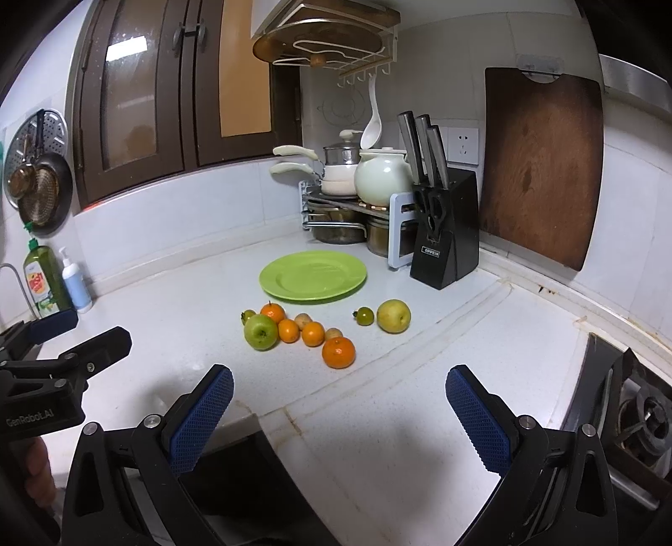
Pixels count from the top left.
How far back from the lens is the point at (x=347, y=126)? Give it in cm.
The point at (x=347, y=126) sits about 69 centimetres away.

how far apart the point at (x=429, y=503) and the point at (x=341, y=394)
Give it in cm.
~17 centimetres

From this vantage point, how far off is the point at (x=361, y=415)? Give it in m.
About 0.26 metres.

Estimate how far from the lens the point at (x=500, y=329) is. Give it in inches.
The depth is 15 inches.

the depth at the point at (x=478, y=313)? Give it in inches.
I'd estimate 16 inches.

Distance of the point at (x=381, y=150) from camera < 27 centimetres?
no

